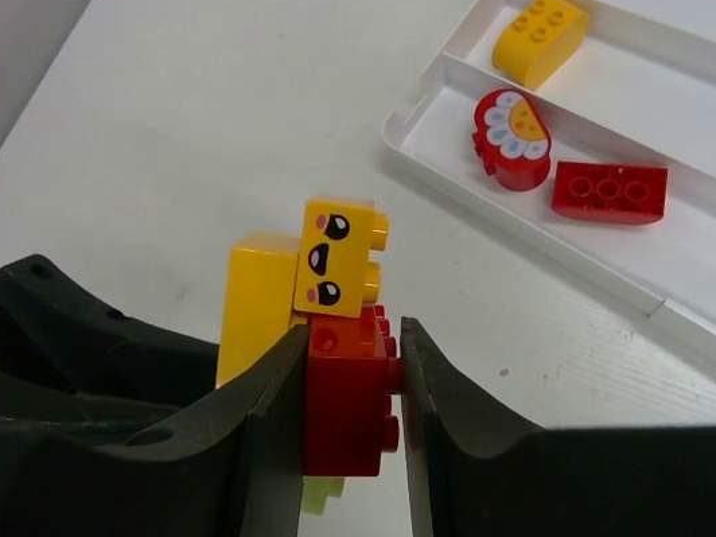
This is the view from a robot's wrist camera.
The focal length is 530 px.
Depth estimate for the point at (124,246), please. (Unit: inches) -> Roughly 17.8 in from the viewpoint.
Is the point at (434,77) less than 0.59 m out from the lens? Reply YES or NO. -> YES.
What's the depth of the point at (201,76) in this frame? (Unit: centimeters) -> I'd estimate 47.9 cm.
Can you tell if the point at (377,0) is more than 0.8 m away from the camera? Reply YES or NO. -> NO.
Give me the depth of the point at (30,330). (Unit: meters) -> It's 0.192 m away.
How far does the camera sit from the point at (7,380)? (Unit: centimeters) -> Its depth is about 15.2 cm.
